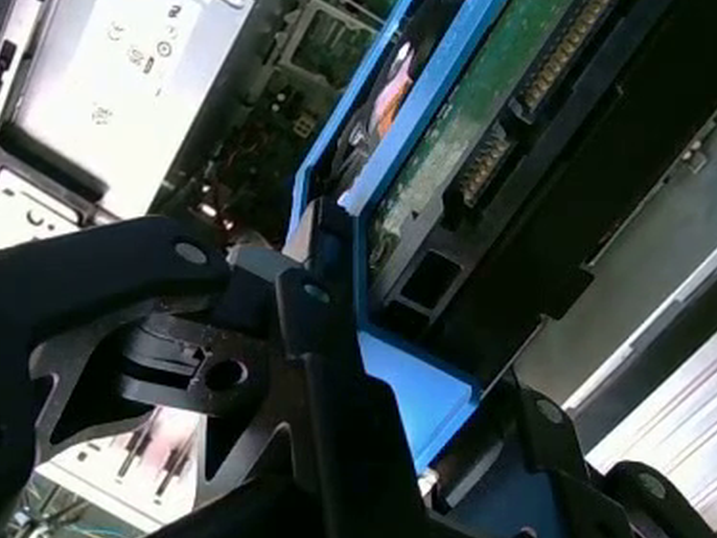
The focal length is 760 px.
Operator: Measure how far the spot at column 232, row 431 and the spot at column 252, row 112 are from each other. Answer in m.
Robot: approximately 0.407 m
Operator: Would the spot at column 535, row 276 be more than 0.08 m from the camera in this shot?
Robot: yes
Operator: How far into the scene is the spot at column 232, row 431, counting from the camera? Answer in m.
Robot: approximately 0.115 m
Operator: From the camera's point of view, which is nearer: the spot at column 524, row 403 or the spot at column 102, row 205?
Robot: the spot at column 524, row 403
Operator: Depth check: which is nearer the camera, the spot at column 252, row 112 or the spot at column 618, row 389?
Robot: the spot at column 618, row 389
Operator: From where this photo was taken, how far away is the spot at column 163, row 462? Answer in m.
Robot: approximately 0.639 m
